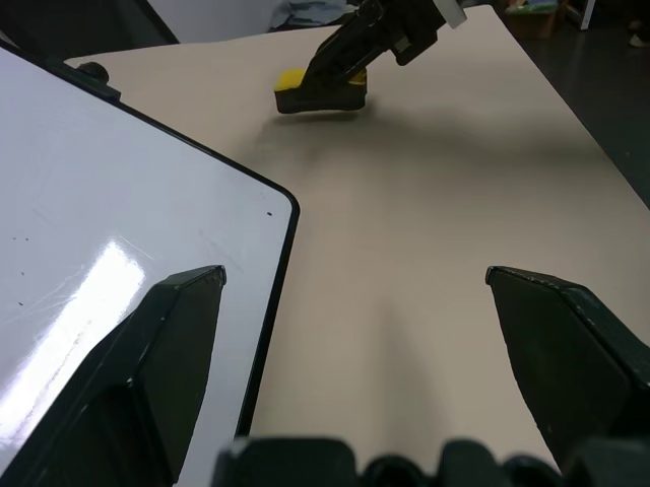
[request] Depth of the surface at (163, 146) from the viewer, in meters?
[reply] Its depth is about 0.196 meters.
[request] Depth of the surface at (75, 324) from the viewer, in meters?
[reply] Its depth is about 0.125 meters.
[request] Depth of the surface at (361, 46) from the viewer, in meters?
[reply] Its depth is about 0.257 meters.
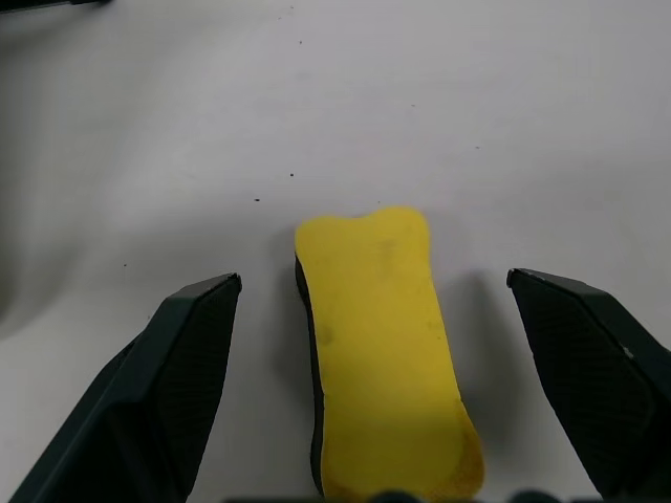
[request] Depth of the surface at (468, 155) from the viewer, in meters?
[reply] Its depth is about 0.139 meters.
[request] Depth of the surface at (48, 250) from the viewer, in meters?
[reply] Its depth is about 0.123 meters.
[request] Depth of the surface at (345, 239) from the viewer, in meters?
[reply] Its depth is about 0.107 meters.
